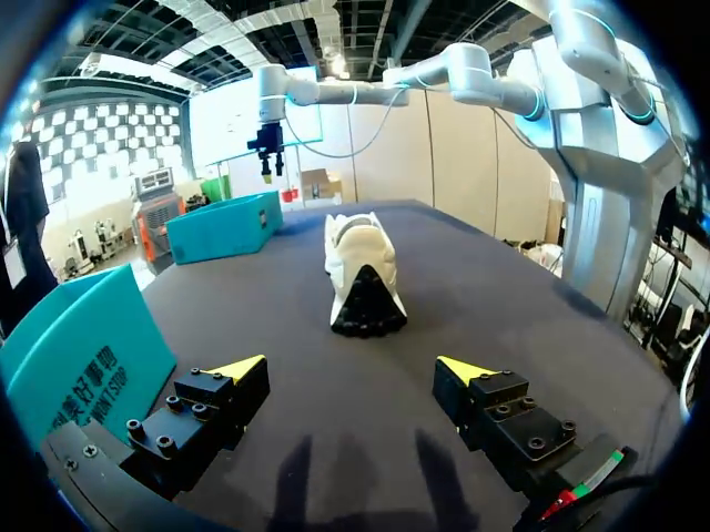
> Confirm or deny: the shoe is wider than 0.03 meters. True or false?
True.
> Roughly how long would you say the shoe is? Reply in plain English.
Around 0.153 meters long.
